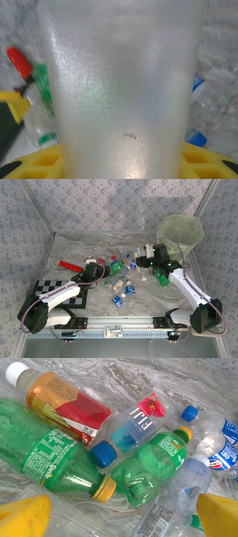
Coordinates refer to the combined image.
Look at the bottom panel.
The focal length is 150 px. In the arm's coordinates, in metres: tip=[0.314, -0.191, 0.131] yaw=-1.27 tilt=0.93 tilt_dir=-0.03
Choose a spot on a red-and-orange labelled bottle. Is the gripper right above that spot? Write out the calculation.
Red-and-orange labelled bottle: at (63, 406)
Where the gripper would land: (87, 507)
Gap right in the picture ~ -0.048 m
Gap up in the picture ~ 0.102 m
Picture right, in the arm's axes = (cos(yaw), sin(yaw)) = (cos(-1.27), sin(-1.27)) = (0.296, -0.955)
Picture up, in the arm's axes = (-sin(yaw), cos(yaw)) = (0.955, 0.296)
Move = gap right * picture right + gap up * picture up = -0.048 * (0.296, -0.955) + 0.102 * (0.955, 0.296) = (0.083, 0.076) m
Goal = tip + move = (0.314, -0.191) + (0.083, 0.076) = (0.397, -0.115) m
Length of the move = sqrt(0.083**2 + 0.076**2) = 0.113 m
Lined up (within 0.02 m)? 0.113 >= 0.02, so no
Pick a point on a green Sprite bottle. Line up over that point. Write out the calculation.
Green Sprite bottle: at (44, 458)
Where the gripper would land: (87, 507)
Gap right in the picture ~ -0.055 m
Gap up in the picture ~ 0.039 m
Picture right, in the arm's axes = (cos(yaw), sin(yaw)) = (cos(-1.27), sin(-1.27)) = (0.296, -0.955)
Picture up, in the arm's axes = (-sin(yaw), cos(yaw)) = (0.955, 0.296)
Move = gap right * picture right + gap up * picture up = -0.055 * (0.296, -0.955) + 0.039 * (0.955, 0.296) = (0.021, 0.064) m
Goal = tip + move = (0.314, -0.191) + (0.021, 0.064) = (0.335, -0.127) m
Length of the move = sqrt(0.021**2 + 0.064**2) = 0.067 m
Lined up before moving (within 0.02 m)? 0.067 >= 0.02, so no
